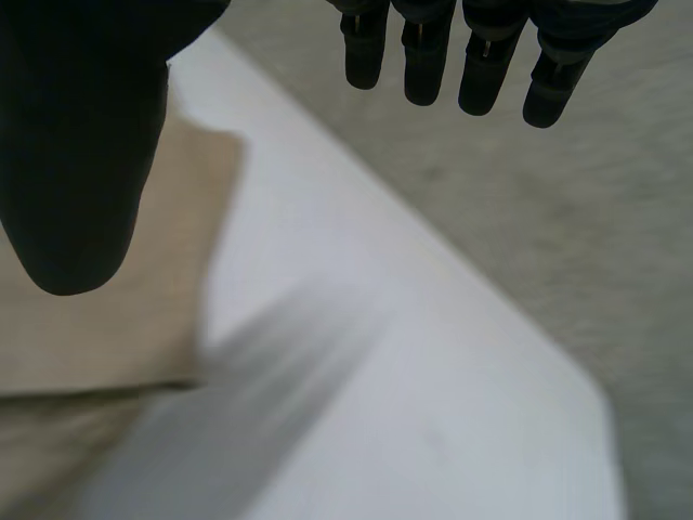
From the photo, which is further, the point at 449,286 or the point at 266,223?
the point at 449,286

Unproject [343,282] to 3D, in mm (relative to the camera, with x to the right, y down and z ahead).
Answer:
(1, 28, 464)

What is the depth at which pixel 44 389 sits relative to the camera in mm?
234

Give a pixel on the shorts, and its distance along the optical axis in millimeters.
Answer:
(99, 314), 282 millimeters

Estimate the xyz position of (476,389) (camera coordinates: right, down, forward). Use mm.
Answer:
(148, 147, 469)

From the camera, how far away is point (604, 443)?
0.555 m

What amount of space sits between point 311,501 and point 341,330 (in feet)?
0.526

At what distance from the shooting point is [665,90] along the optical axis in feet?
1.759

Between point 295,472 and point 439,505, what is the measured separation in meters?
0.128

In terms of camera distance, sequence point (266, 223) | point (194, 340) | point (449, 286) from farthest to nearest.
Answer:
point (449, 286) → point (266, 223) → point (194, 340)

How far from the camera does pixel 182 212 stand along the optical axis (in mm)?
395

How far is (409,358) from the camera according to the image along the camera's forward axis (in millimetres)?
439

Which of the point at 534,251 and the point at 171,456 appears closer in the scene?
the point at 171,456

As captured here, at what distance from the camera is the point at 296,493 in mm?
275

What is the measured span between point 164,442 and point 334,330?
185 millimetres

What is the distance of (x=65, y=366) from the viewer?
0.815 ft

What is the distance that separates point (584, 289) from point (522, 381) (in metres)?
0.211

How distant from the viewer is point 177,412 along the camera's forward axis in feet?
0.874
